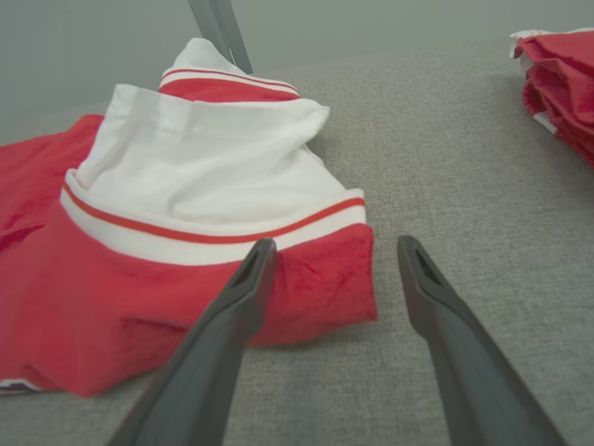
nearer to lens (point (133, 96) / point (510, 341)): Point (510, 341)
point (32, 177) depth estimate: 21.8 cm
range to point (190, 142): 16.6 cm
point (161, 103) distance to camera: 16.2 cm
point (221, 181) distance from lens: 15.9 cm
